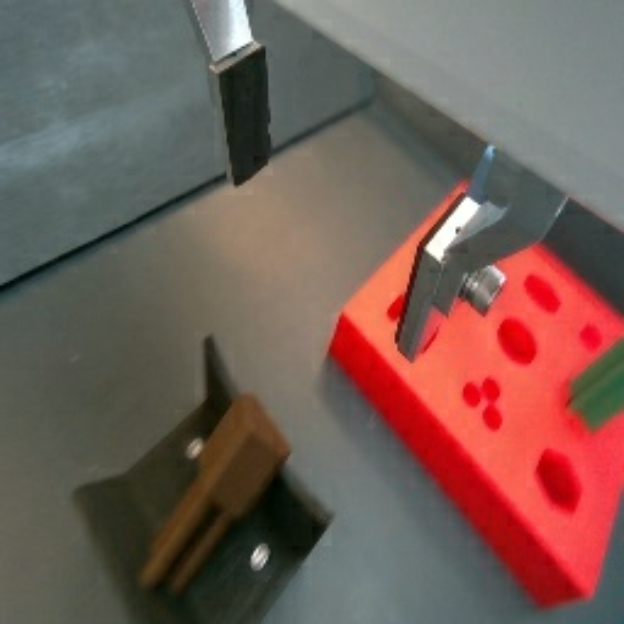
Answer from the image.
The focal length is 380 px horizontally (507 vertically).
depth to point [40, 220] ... 33.2 cm
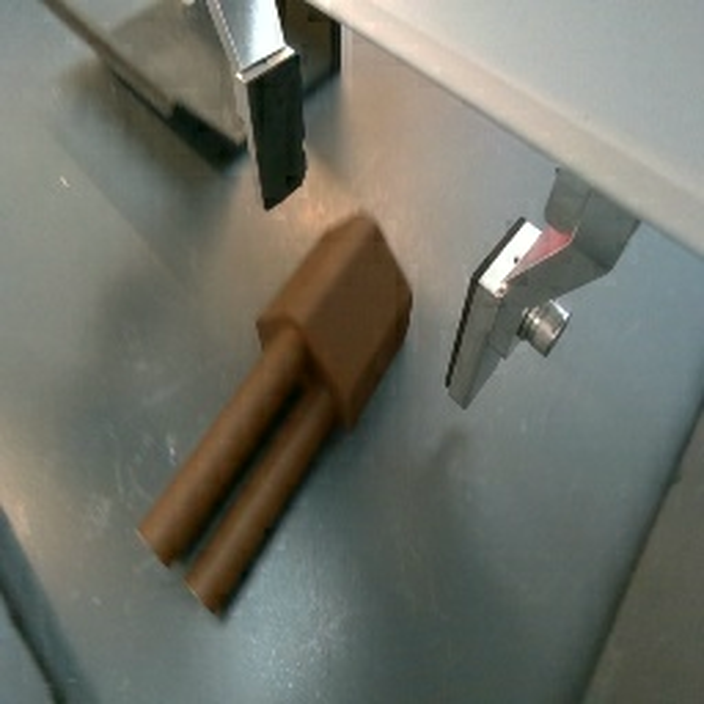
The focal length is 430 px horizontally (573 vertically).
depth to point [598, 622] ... 12.7 cm
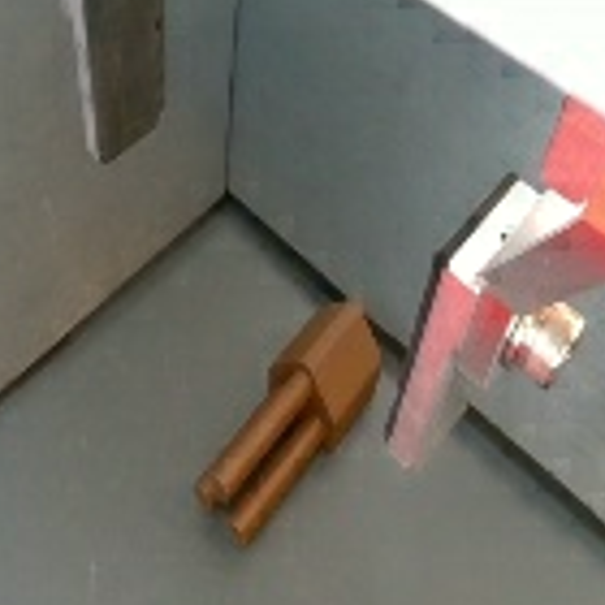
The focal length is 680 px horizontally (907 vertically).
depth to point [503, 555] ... 31.8 cm
